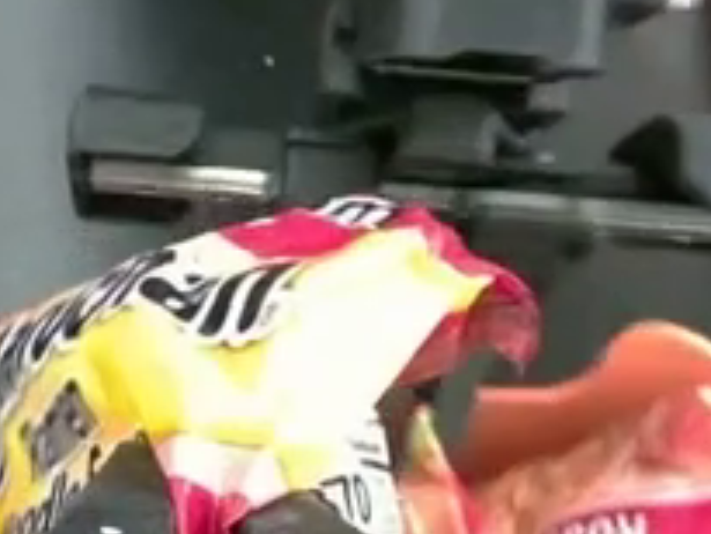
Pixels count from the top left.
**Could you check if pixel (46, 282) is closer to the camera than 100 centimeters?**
yes

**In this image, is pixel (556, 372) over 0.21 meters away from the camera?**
yes

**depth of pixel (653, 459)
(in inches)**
The depth is 10.1 inches.

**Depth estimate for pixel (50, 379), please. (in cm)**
Maybe 11.2 centimeters.

